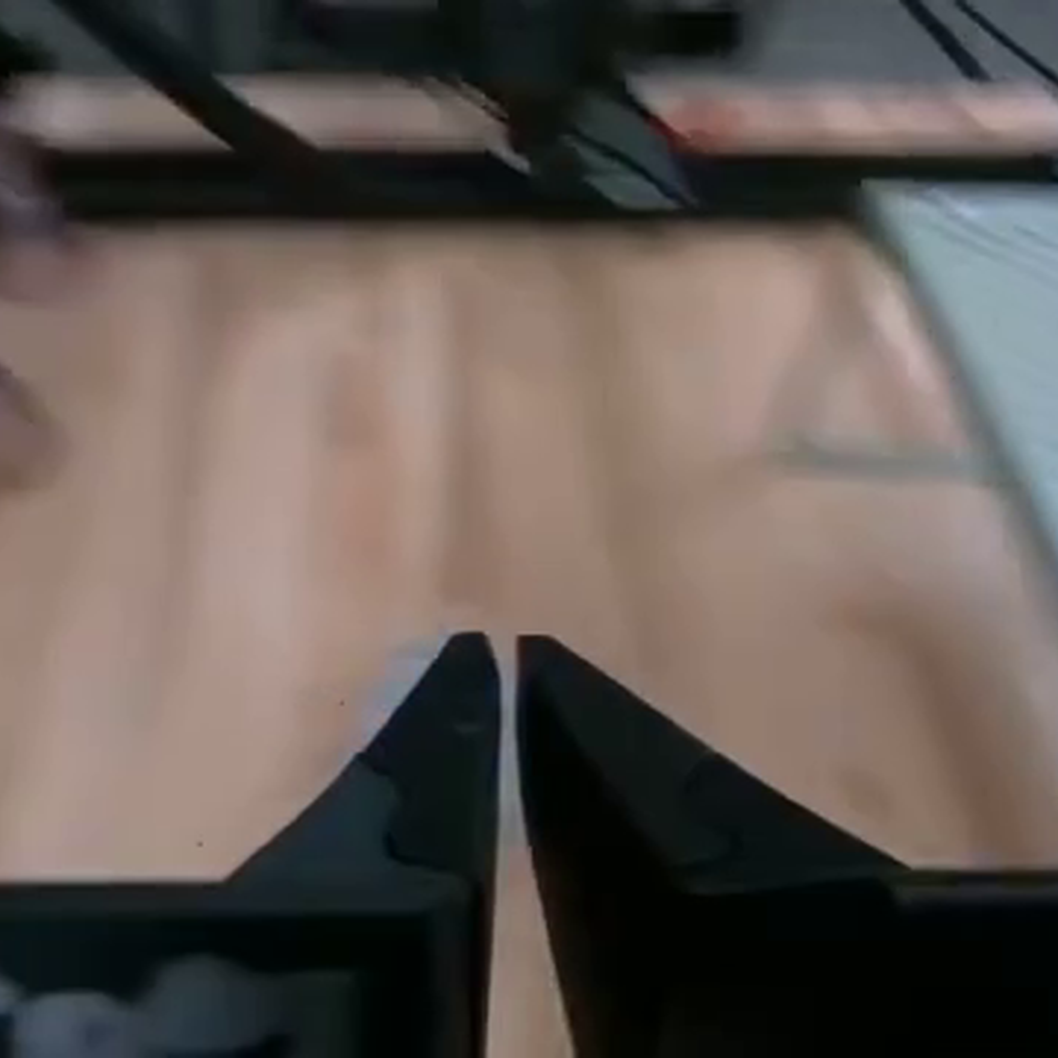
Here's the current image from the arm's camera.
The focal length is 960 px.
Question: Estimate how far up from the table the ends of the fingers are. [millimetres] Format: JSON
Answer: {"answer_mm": 226}

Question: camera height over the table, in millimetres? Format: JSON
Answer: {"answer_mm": 321}

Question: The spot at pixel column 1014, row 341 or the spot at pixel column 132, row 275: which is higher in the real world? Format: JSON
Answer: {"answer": "spot at pixel column 1014, row 341"}

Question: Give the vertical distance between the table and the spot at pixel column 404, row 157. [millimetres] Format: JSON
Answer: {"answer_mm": 22}

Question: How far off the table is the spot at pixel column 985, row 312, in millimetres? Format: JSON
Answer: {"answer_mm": 134}

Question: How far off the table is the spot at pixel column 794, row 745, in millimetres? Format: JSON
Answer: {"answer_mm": 0}

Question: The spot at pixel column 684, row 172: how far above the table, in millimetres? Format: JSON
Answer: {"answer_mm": 22}

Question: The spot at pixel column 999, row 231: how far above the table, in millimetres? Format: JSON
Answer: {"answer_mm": 134}

